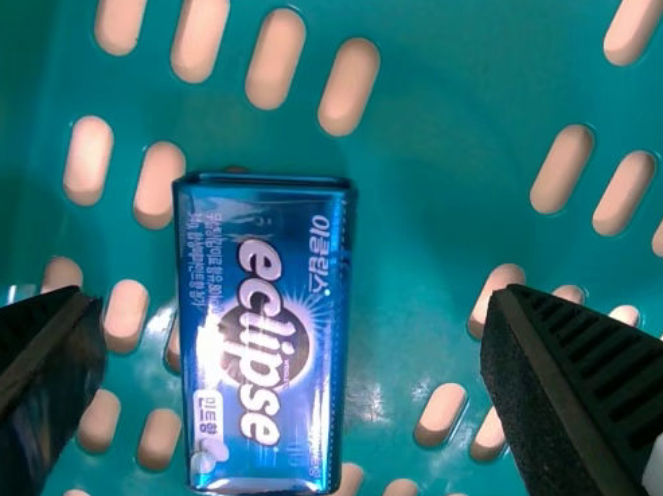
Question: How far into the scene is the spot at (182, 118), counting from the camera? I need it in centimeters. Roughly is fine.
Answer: 12

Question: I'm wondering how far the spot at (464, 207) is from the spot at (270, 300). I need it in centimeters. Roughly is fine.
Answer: 5

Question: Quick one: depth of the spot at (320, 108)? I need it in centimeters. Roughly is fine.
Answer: 12

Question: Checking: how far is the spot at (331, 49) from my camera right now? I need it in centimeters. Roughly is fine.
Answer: 12

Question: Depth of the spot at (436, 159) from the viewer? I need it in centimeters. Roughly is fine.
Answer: 13

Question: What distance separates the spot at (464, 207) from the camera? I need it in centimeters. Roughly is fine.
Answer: 13

